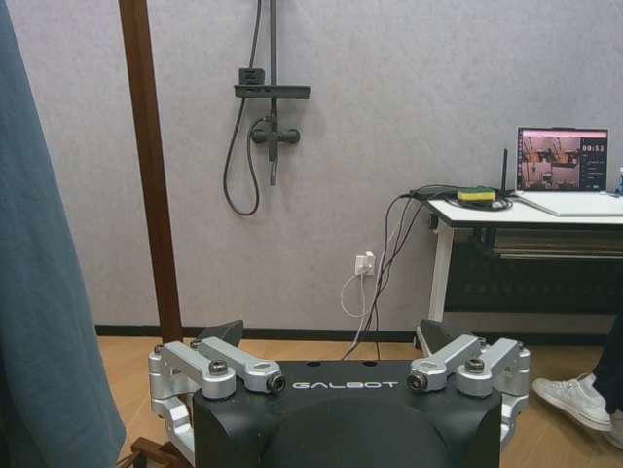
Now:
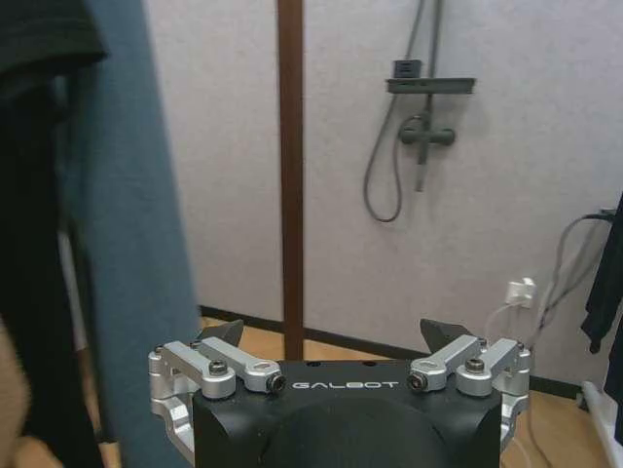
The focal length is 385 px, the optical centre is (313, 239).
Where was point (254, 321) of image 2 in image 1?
[126, 329]
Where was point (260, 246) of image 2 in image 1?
[123, 251]
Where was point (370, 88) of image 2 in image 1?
[219, 92]
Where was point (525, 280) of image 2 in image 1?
[367, 252]
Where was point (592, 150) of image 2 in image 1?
[402, 144]
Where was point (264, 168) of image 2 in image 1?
[119, 171]
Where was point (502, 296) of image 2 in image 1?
[351, 269]
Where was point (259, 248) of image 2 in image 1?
[122, 253]
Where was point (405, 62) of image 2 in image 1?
[249, 70]
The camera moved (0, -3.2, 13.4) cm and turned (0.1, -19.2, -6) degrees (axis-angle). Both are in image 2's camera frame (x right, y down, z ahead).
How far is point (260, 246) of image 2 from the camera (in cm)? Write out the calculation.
Match in image 1: (123, 251)
Lens distortion: small
With the camera's turn undone = (123, 251) rotated by (-0.1, 19.2, 6) degrees = (265, 239)
Parallax in y = 239 − 246 = -7 px, too small to triangulate
Depth ≈ 176.8 cm
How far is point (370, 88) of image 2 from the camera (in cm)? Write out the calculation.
Match in image 1: (219, 92)
Lens distortion: small
With the camera's turn undone = (219, 92) rotated by (-0.1, 19.2, 6) degrees = (365, 93)
Parallax in x = 365 − 370 = -5 px, too small to triangulate
Depth ≈ 140.0 cm
